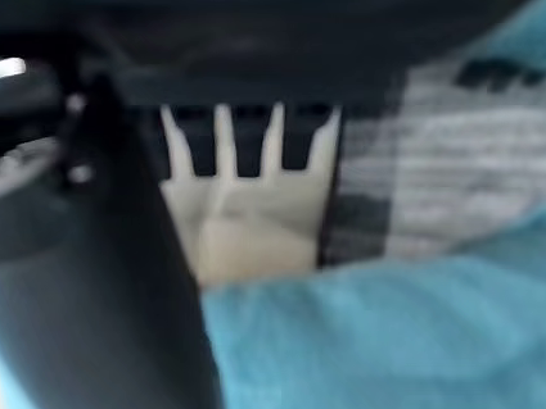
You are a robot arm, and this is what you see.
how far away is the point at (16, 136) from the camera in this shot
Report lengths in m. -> About 0.06 m
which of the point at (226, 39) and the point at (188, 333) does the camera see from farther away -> The point at (188, 333)
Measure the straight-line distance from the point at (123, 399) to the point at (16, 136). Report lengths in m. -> About 0.06 m
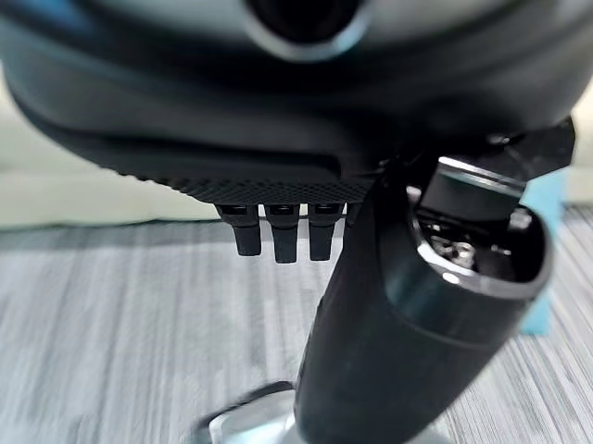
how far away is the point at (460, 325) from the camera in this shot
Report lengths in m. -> About 0.06 m
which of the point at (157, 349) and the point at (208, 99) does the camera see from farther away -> The point at (157, 349)
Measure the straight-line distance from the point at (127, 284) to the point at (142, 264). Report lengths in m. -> About 0.06 m
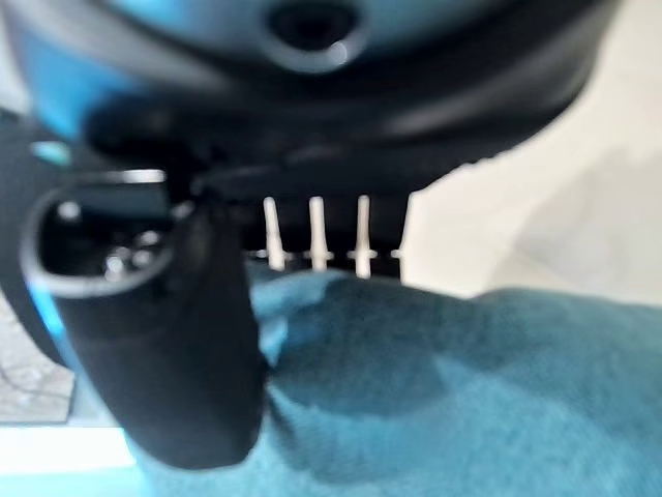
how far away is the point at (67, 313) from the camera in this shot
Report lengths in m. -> About 0.06 m
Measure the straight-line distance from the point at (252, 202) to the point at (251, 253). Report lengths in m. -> About 0.04 m
